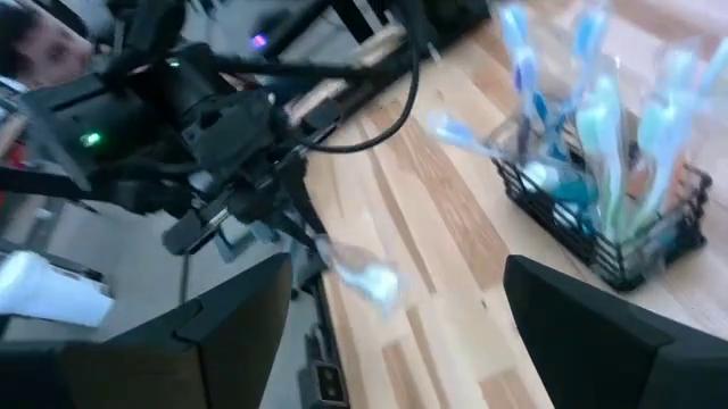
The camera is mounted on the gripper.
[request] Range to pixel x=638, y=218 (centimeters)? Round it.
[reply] Its depth is about 24 cm.
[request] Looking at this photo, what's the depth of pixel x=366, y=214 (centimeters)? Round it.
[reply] It's roughly 53 cm from the lens.
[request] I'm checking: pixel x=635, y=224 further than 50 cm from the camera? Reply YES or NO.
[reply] NO.
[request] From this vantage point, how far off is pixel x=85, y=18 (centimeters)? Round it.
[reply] Depth: 28 cm.
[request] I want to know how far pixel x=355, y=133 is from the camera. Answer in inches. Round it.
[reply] It's about 25 in away.
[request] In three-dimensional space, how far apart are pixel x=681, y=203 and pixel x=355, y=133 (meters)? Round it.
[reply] I'd say 0.47 m.
